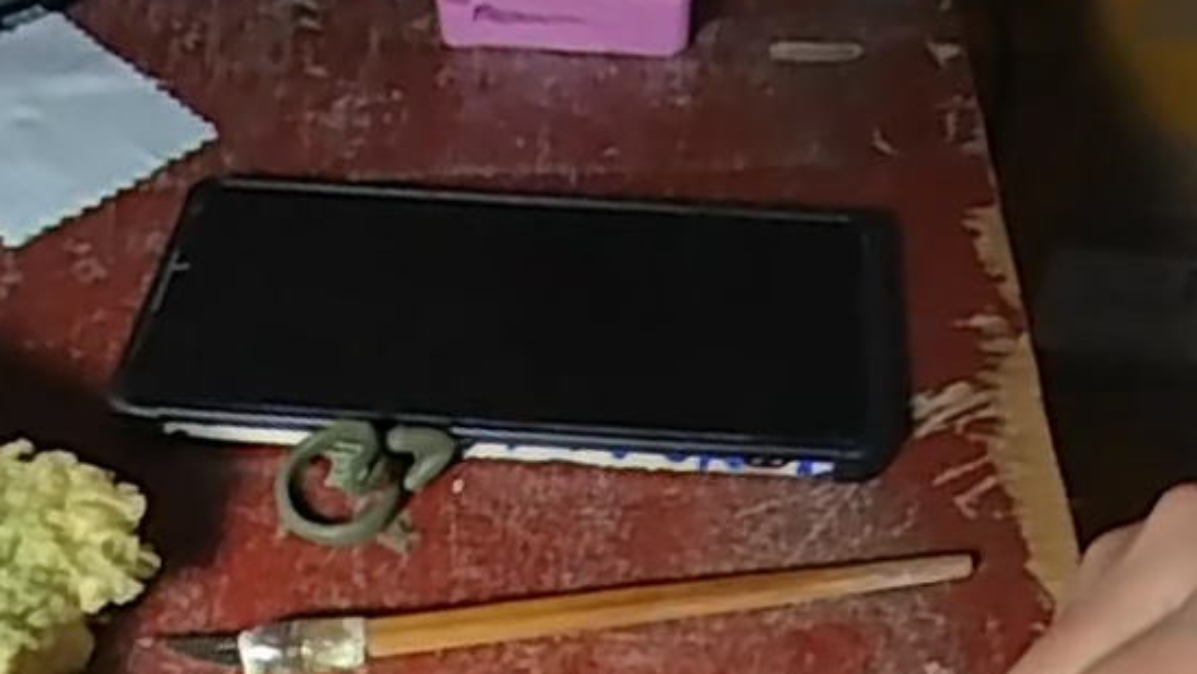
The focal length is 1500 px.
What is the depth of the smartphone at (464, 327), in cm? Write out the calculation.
Edges: (141, 308), (908, 347)
Real size across the view ~ 17.5 cm
Size in the image = sqrt((908 - 141)**2 + (347 - 308)**2) = 768 px
Depth = focal length * real size / size in the image = 1500 * 17.5 / 768 = 34.2 cm
